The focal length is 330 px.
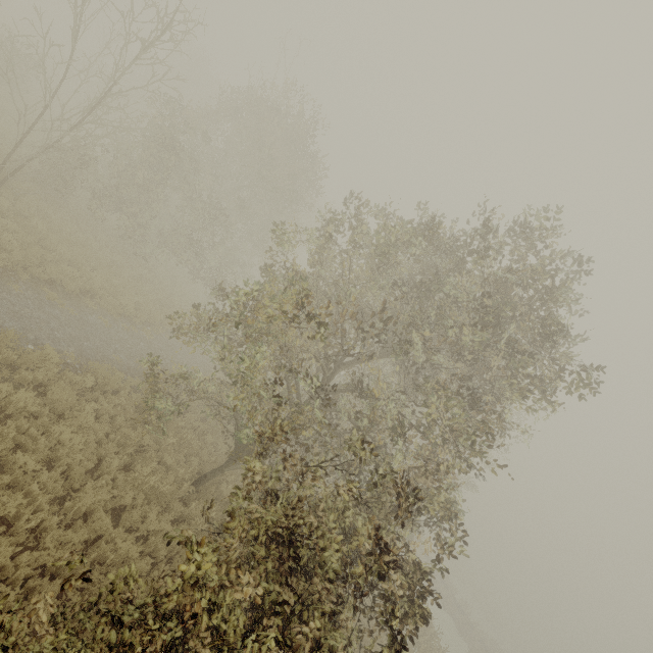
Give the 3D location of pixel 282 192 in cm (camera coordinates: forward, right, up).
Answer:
(1933, -263, 794)

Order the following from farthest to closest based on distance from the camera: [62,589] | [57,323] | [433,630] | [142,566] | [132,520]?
1. [433,630]
2. [57,323]
3. [132,520]
4. [142,566]
5. [62,589]

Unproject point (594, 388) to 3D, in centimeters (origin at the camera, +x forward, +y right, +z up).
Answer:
(639, 524, -121)

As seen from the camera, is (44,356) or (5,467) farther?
(44,356)

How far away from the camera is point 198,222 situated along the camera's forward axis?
1862 cm

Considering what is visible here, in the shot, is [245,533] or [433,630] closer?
[245,533]

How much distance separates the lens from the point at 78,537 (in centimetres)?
679

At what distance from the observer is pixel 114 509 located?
812 centimetres

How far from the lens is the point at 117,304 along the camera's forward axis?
14.3 metres

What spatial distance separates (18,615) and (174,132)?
1985 centimetres

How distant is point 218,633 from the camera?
4.15 meters

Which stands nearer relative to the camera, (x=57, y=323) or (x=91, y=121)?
(x=57, y=323)

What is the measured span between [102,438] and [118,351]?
4583 mm

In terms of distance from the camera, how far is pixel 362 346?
7520 millimetres

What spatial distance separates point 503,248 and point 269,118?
663 inches

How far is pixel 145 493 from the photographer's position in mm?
9000

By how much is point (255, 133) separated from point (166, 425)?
16.4 m

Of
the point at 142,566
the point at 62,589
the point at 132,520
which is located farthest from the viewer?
the point at 132,520

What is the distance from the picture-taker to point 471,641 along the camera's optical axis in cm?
3167

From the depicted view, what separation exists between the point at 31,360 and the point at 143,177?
11726 millimetres

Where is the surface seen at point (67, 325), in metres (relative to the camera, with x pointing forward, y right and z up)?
(11.03, -8.74, 0.02)
